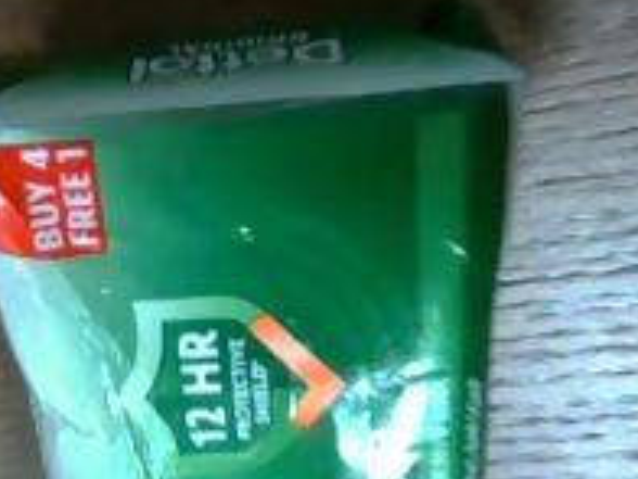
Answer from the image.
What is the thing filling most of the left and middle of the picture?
A packaged Dettol product
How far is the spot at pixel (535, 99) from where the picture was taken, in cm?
About 12.7 centimeters
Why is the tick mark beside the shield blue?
It isn't blue; it's orange
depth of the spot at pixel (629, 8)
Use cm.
About 12.2 centimeters
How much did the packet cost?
Can't tell from the photo
